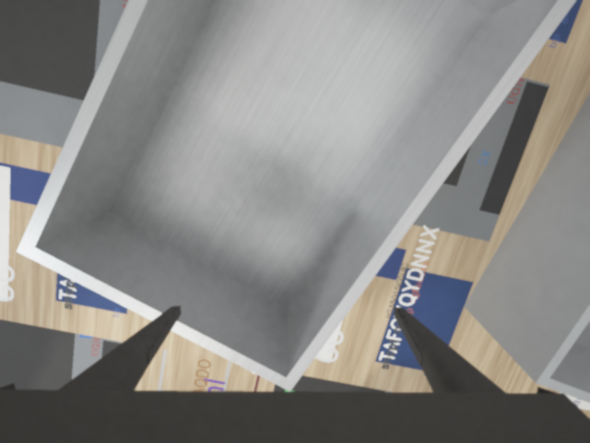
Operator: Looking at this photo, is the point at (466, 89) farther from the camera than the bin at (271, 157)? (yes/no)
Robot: No
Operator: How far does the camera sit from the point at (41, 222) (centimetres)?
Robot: Approximately 18.2 centimetres
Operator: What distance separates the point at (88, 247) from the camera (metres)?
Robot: Approximately 0.210 metres
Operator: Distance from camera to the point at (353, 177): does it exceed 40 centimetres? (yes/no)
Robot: No
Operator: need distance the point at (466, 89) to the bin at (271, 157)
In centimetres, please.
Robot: Approximately 12.7 centimetres
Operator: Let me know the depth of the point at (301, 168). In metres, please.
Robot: Approximately 0.255 metres
